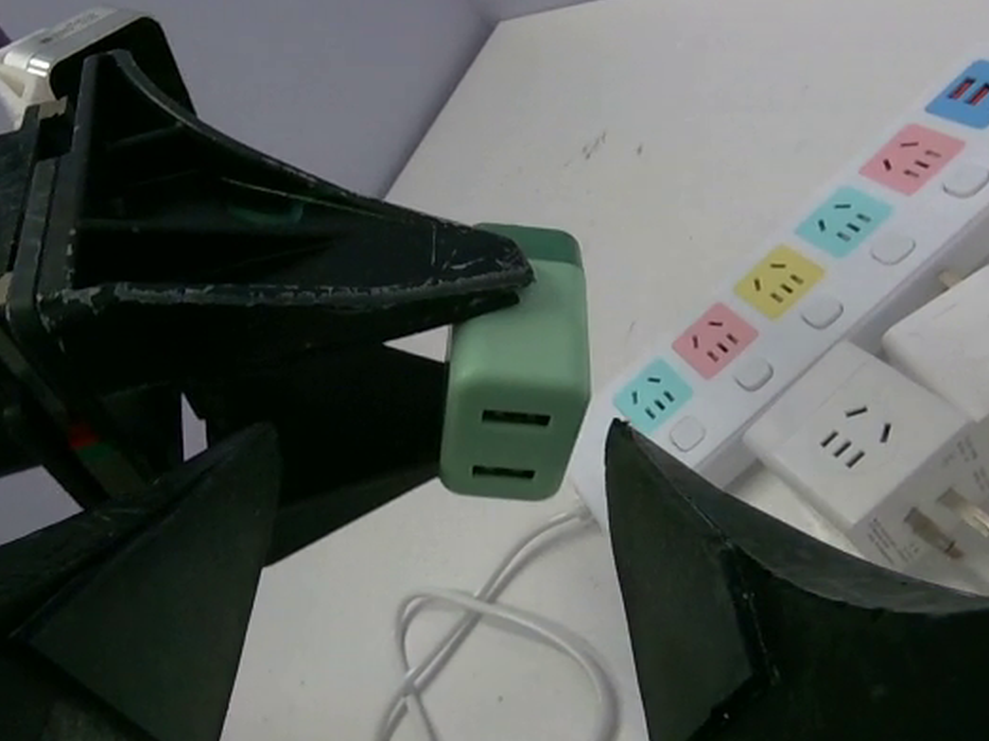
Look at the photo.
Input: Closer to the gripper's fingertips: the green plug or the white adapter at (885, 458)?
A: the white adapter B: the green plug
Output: B
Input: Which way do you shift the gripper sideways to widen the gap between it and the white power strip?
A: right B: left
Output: B
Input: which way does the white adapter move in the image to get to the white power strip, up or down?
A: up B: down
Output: A
